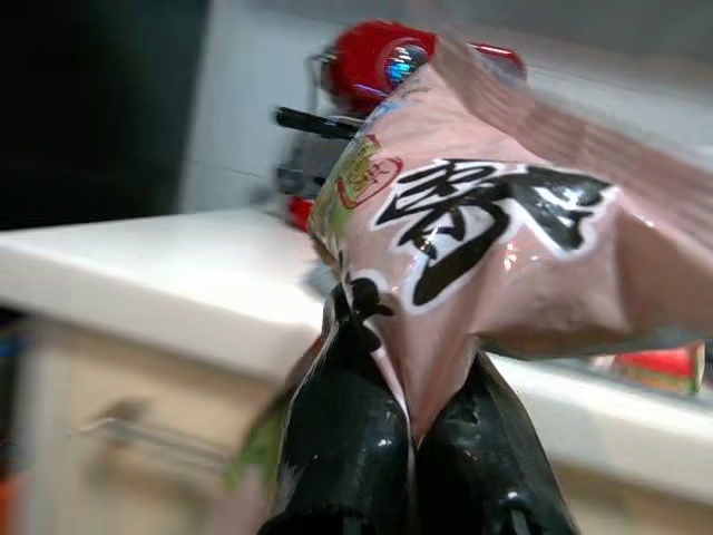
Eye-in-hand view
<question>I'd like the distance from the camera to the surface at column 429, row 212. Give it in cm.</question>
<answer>6.9 centimeters</answer>
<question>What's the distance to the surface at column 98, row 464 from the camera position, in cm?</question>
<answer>30.2 centimeters</answer>
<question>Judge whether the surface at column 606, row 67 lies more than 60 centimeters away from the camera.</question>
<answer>yes</answer>
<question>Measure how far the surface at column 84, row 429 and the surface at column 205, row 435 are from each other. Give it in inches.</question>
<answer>3.4 inches</answer>
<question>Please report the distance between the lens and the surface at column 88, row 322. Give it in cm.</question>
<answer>27.0 centimeters</answer>
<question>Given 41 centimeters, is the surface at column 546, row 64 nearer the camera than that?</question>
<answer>no</answer>
